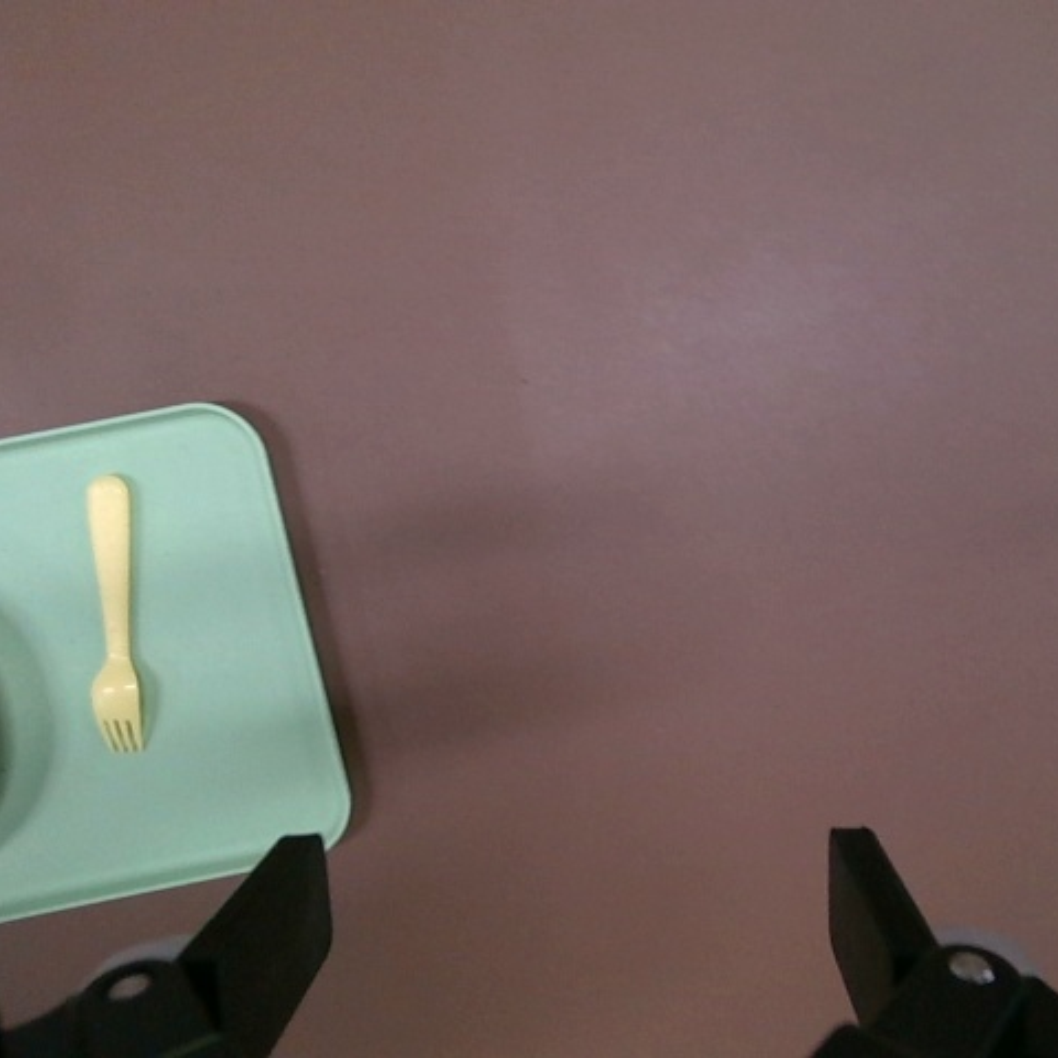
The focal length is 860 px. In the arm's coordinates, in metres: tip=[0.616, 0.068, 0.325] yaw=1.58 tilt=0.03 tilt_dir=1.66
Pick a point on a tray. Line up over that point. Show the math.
Tray: at (232, 726)
Going straight down, the gripper lands at: (595, 572)
Gap right in the image ≈ -0.209 m
Gap up in the image ≈ -0.085 m
Image right, in the arm's axes = (cos(yaw), sin(yaw)) = (cos(1.58), sin(1.58)) = (-0.009, 1.000)
Image up, in the arm's axes = (-sin(yaw), cos(yaw)) = (-1.000, -0.009)
Move = gap right × image right + gap up × image up = -0.209 × (-0.009, 1.000) + (-0.085) × (-1.000, -0.009) = (0.087, -0.208) m
New position = tip + move = (0.616, 0.068) + (0.087, -0.208) = (0.703, -0.140) m
Length of the move = √(0.087² + (-0.208)²) = 0.225 m
Lined up to begin with (within 0.02 m)? 0.225 ≥ 0.02, so no
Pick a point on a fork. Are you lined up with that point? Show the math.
Fork: at (115, 613)
Going straight down, the gripper lands at: (595, 572)
Gap right in the image ≈ -0.267 m
Gap up in the image ≈ -0.018 m
Image right, in the arm's axes = (cos(yaw), sin(yaw)) = (cos(1.58), sin(1.58)) = (-0.009, 1.000)
Image up, in the arm's axes = (-sin(yaw), cos(yaw)) = (-1.000, -0.009)
Move = gap right × image right + gap up × image up = -0.267 × (-0.009, 1.000) + (-0.018) × (-1.000, -0.009) = (0.020, -0.267) m
New position = tip + move = (0.616, 0.068) + (0.020, -0.267) = (0.636, -0.199) m
Length of the move = √(0.020² + (-0.267)²) = 0.268 m
Lined up (within 0.02 m)? 0.268 ≥ 0.02, so no
